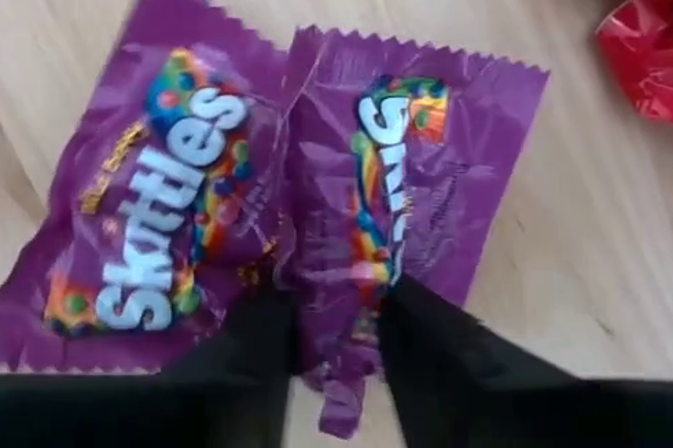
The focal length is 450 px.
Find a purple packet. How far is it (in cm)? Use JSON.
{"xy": [122, 286], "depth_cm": 8.6}
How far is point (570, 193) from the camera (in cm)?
10.3
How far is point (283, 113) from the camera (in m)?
0.081
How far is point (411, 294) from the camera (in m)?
0.088
